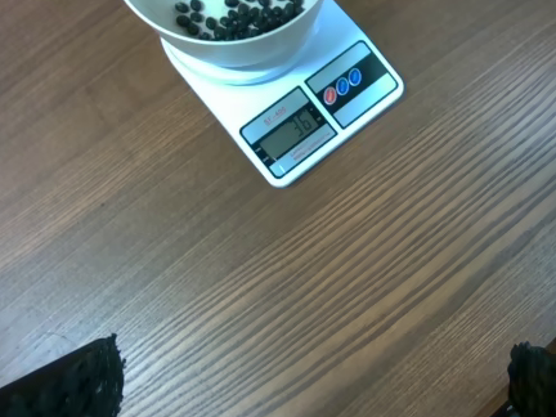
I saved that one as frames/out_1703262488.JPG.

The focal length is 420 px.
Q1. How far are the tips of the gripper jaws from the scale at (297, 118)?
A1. 29.4 cm

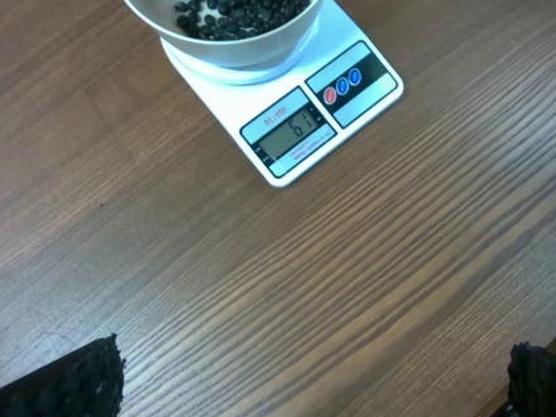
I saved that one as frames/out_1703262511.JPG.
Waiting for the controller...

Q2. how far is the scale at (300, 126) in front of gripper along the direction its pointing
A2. 28.9 cm

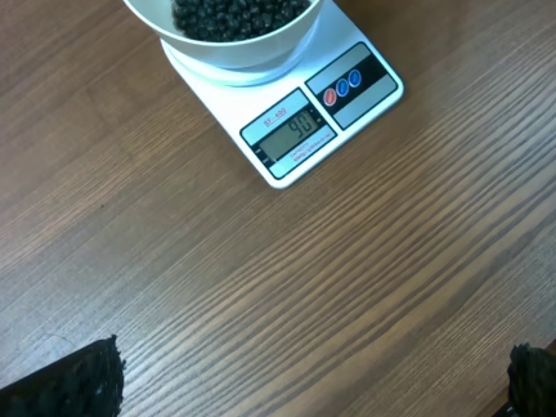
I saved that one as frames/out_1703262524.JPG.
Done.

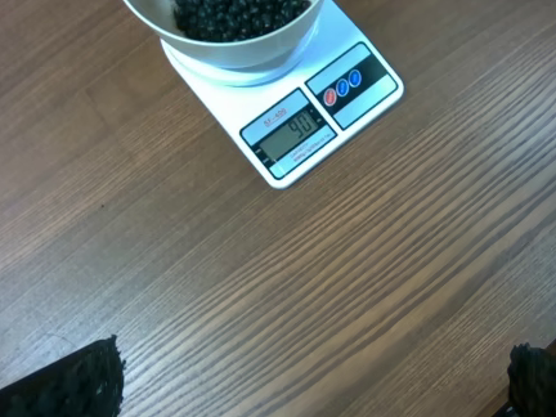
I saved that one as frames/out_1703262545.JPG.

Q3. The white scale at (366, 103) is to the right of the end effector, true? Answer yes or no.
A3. yes

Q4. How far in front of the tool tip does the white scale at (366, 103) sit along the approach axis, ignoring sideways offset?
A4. 30.8 cm

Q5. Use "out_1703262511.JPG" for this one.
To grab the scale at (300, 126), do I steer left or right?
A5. left

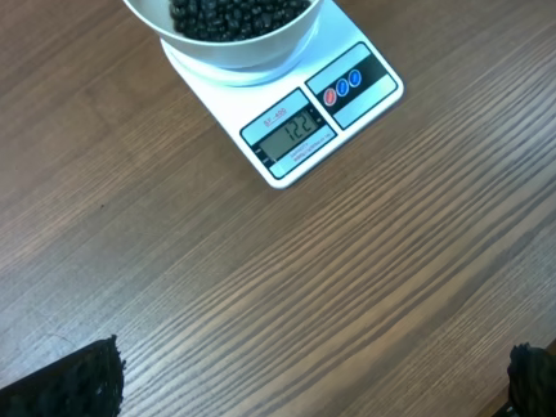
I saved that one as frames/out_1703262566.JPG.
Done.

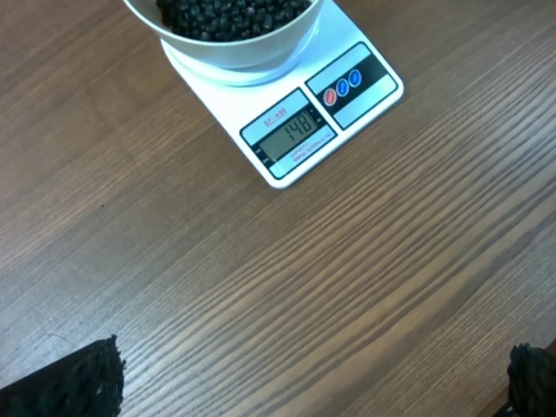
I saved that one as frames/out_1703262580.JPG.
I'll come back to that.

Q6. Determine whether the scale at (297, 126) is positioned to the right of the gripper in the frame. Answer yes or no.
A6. no

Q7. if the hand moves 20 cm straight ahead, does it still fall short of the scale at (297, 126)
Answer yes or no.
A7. yes

